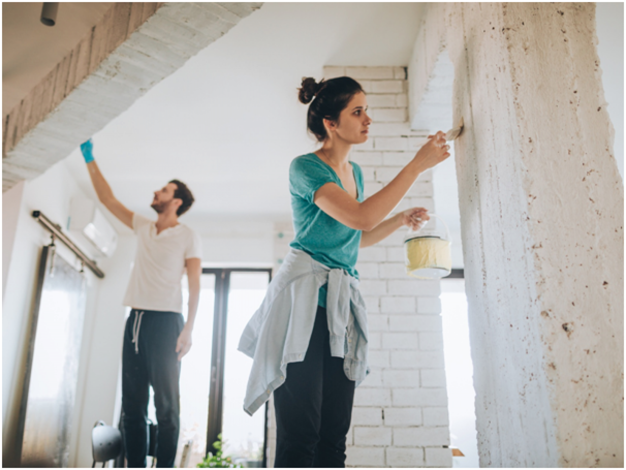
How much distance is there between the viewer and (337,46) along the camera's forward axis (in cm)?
278

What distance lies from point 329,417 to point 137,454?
1.37 m

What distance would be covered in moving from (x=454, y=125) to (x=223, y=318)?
3.90 m

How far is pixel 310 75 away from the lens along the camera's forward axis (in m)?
3.05

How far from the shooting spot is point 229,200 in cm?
482

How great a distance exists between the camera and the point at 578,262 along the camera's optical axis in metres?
1.03

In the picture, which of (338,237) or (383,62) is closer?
(338,237)

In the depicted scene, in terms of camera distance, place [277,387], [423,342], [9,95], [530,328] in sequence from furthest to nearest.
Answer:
[9,95], [423,342], [277,387], [530,328]

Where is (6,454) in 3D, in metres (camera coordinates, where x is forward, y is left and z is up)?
(3.28, 1.92, -1.38)

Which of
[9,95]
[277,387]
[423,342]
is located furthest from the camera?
[9,95]

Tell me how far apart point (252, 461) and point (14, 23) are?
3.80 metres

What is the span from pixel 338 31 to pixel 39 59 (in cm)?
155

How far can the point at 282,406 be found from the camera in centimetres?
125

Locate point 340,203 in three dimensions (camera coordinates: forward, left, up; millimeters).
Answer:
(1301, -68, 77)

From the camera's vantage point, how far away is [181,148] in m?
4.01

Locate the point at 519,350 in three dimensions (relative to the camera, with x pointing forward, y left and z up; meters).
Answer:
(1.07, -0.42, -0.24)

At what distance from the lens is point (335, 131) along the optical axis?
5.01ft

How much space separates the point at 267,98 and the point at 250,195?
1.50m

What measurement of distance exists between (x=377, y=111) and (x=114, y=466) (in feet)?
12.0

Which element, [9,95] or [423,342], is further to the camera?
[9,95]

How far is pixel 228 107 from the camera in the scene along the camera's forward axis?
136 inches

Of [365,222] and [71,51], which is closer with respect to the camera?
[365,222]

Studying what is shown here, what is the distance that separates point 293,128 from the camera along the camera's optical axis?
3723mm
